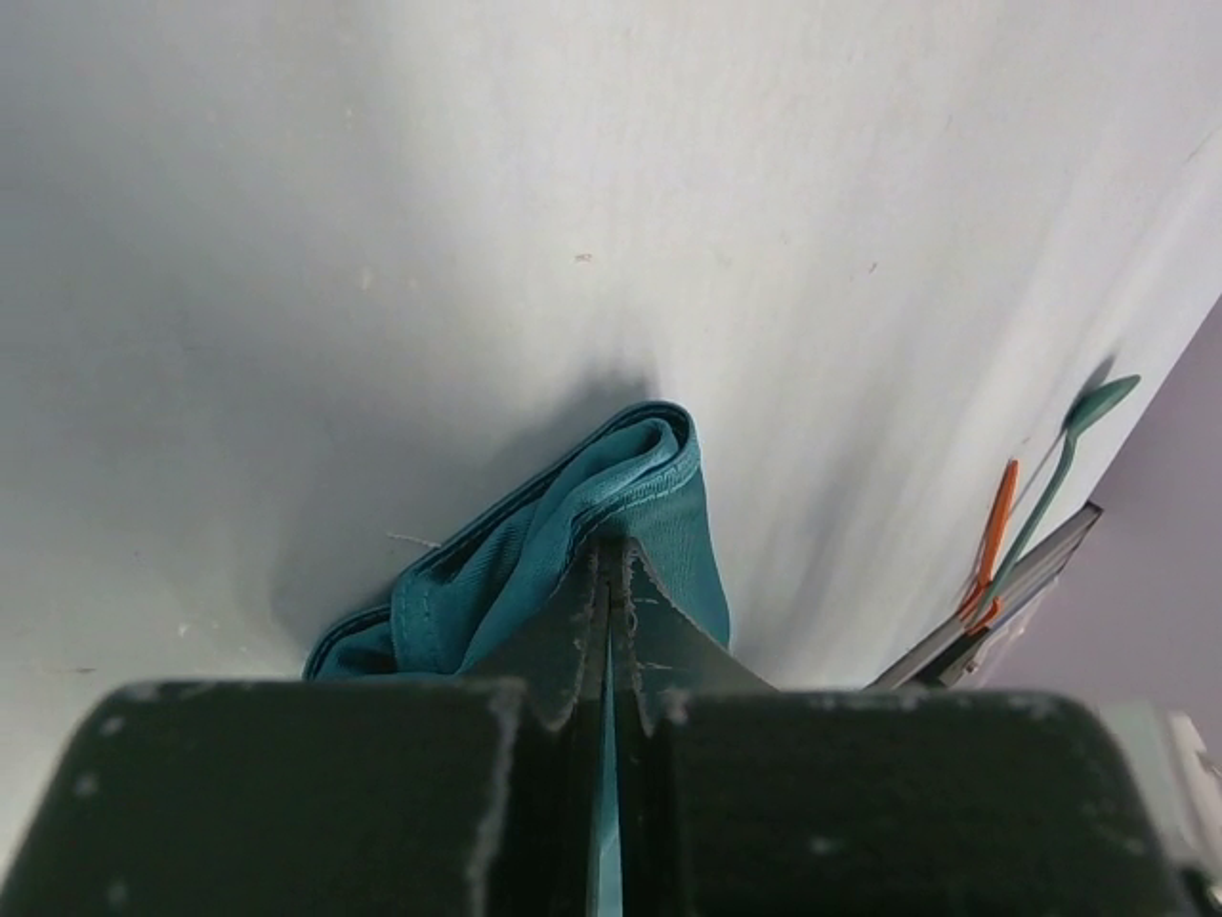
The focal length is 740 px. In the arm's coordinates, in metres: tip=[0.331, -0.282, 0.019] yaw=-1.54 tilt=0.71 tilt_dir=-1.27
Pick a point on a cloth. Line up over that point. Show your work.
Cloth: pixel (516, 564)
Spot straight below the gripper: (578, 518)
Error right in the picture ≈ -0.020 m
Error up in the picture ≈ 0.008 m (measured parallel to the ground, though from here the point appears below the landing spot)
Picture right, in the arm's axes = (cos(yaw), sin(yaw)) = (cos(-1.54), sin(-1.54)) = (0.031, -1.000)
Picture up, in the arm's axes = (-sin(yaw), cos(yaw)) = (1.000, 0.031)
Move = error right · picture right + error up · picture up = -0.020 · (0.031, -1.000) + 0.008 · (1.000, 0.031) = (0.007, 0.020) m
Target = tip + move = (0.331, -0.282) + (0.007, 0.020) = (0.338, -0.262) m
Distance to move = √(0.007² + 0.020²) = 0.021 m
Lined up already (within 0.02 m)? 0.021 ≥ 0.02, so no
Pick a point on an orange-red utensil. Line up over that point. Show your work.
Orange-red utensil: pixel (993, 535)
Spot straight below the gripper: (578, 518)
Error right in the picture ≈ 0.279 m
Error up in the picture ≈ -0.194 m
Picture right, in the arm's axes = (cos(yaw), sin(yaw)) = (cos(-1.54), sin(-1.54)) = (0.031, -1.000)
Picture up, in the arm's axes = (-sin(yaw), cos(yaw)) = (1.000, 0.031)
Move = error right · picture right + error up · picture up = 0.279 · (0.031, -1.000) + (-0.194) · (1.000, 0.031) = (-0.185, -0.285) m
Target = tip + move = (0.331, -0.282) + (-0.185, -0.285) = (0.146, -0.567) m
Distance to move = √((-0.185)² + (-0.285)²) = 0.340 m
Lined up already (within 0.02 m)? 0.340 ≥ 0.02, so no
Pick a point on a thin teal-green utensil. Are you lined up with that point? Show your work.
Thin teal-green utensil: pixel (1085, 417)
Spot straight below the gripper: (578, 518)
Error right in the picture ≈ 0.328 m
Error up in the picture ≈ -0.132 m (measured parallel to the ground, though from here the point appears above the landing spot)
Picture right, in the arm's axes = (cos(yaw), sin(yaw)) = (cos(-1.54), sin(-1.54)) = (0.031, -1.000)
Picture up, in the arm's axes = (-sin(yaw), cos(yaw)) = (1.000, 0.031)
Move = error right · picture right + error up · picture up = 0.328 · (0.031, -1.000) + (-0.132) · (1.000, 0.031) = (-0.122, -0.332) m
Target = tip + move = (0.331, -0.282) + (-0.122, -0.332) = (0.209, -0.614) m
Distance to move = √((-0.122)² + (-0.332)²) = 0.354 m
Lined up (within 0.02 m)? 0.354 ≥ 0.02, so no
